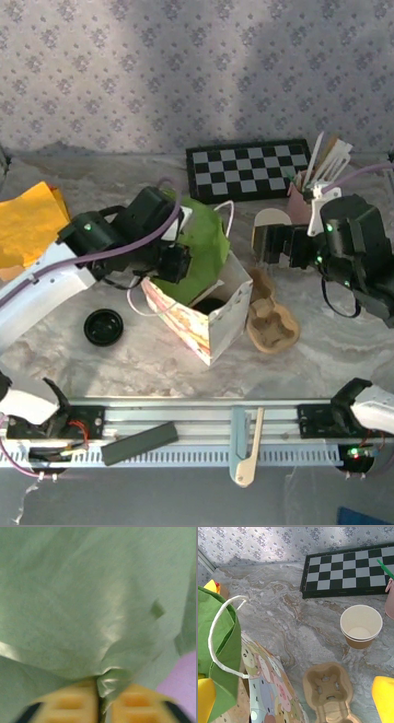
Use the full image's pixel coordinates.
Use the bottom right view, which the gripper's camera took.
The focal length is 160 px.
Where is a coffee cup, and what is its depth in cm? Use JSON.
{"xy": [361, 629], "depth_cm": 43.3}
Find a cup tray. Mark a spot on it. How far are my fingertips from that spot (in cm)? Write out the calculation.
Where the fingertips would meet: at (293, 685), depth ≈ 9.3 cm
Cup tray: at (327, 688), depth ≈ 40.0 cm
Forward = object depth − fingertip depth = 40.0 − 9.3 = 30.7 cm
Right of the fingertips ≈ 8.9 cm
Down from the fingertips ≈ 12.4 cm
Straight-line distance = √(forward² + right² + down²) = √(30.7² + 8.9² + 12.4²) = 34.3 cm
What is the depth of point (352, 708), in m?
0.368
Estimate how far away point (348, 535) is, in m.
0.545
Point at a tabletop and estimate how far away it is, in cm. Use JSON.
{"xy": [283, 612], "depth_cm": 56.7}
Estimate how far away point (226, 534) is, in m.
0.678
